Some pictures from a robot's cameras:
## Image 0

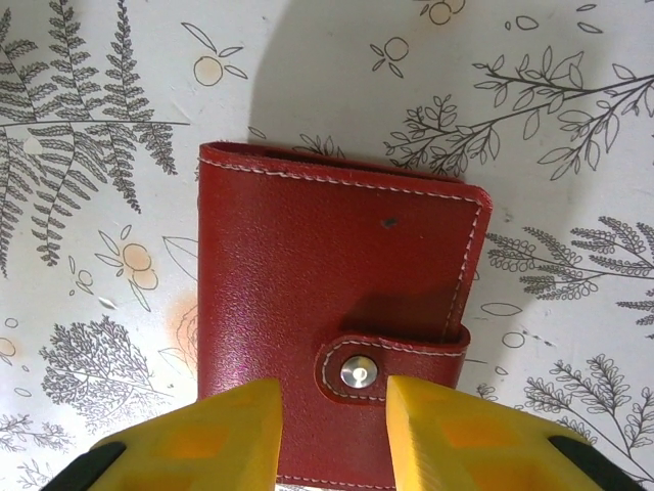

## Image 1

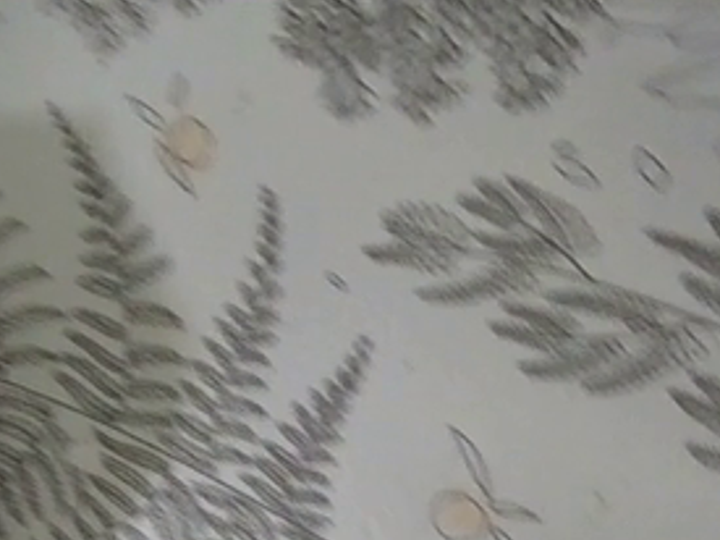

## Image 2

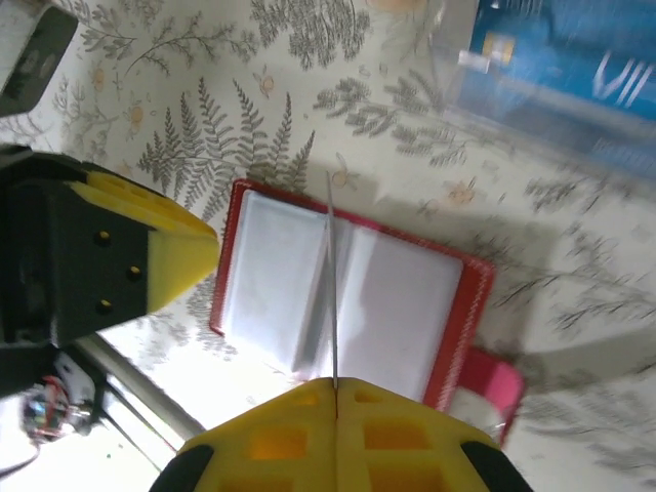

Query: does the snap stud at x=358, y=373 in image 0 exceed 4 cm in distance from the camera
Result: yes
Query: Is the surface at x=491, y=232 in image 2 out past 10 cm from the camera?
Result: yes
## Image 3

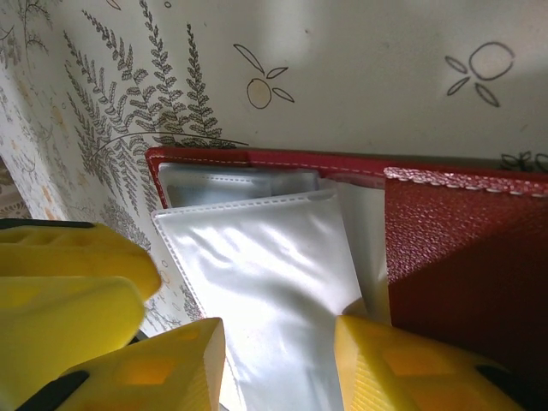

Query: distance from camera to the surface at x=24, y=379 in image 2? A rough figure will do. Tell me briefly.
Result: 37 cm or so.
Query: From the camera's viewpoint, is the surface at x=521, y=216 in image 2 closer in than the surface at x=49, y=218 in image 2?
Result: no
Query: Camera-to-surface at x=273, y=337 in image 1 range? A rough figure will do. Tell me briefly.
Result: Approximately 16 cm.
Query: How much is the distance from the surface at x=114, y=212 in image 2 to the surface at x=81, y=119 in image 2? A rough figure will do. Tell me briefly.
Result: Just about 25 cm.
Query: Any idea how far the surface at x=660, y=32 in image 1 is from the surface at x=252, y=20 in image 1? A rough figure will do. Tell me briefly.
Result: I'd say 6 cm.
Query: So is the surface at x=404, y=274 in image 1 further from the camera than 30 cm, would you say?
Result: no
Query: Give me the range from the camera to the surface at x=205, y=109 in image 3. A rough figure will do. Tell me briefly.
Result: Somewhere near 10 cm.
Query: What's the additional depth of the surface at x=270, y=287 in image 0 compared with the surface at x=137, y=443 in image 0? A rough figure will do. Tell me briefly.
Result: The surface at x=270, y=287 in image 0 is 4 cm farther back.
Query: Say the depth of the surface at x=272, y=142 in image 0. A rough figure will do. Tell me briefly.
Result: 12 cm from the camera.
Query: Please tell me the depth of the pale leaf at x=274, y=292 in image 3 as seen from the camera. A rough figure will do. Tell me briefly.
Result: About 10 cm from the camera.
